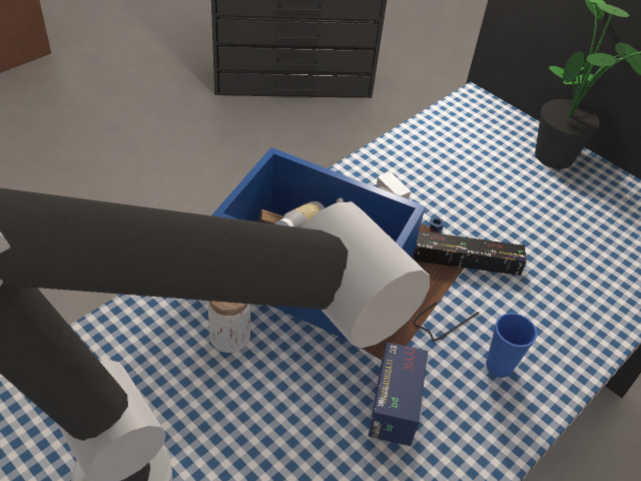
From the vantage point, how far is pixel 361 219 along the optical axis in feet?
2.437

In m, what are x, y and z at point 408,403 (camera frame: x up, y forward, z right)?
(-0.243, 1.081, 0.131)

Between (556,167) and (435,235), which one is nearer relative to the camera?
(435,235)

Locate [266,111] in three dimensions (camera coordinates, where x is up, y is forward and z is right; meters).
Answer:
(0.479, 2.699, -0.200)

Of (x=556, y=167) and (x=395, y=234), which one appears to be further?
(x=556, y=167)

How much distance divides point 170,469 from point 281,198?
546 mm

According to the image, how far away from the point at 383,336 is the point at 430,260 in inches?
24.92

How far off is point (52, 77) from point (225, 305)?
1.967 meters

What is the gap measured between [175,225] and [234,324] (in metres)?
0.530

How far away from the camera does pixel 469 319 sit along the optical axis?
1288mm

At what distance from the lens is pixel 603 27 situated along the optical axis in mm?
1485

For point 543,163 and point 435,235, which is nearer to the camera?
point 435,235

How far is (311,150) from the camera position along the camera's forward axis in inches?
101.00

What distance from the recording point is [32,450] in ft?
3.494

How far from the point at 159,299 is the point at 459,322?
1.739 ft

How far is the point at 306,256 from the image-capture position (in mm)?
687

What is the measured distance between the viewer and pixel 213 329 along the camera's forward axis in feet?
3.829

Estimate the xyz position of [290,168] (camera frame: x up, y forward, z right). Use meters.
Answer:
(0.129, 1.305, -0.053)

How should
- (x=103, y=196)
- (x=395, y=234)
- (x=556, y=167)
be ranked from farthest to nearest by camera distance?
(x=103, y=196), (x=556, y=167), (x=395, y=234)

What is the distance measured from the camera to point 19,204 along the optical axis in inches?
22.81

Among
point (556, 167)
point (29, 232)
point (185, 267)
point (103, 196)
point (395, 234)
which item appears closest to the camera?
point (29, 232)

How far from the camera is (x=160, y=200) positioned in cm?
233.8

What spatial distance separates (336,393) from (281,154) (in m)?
0.431
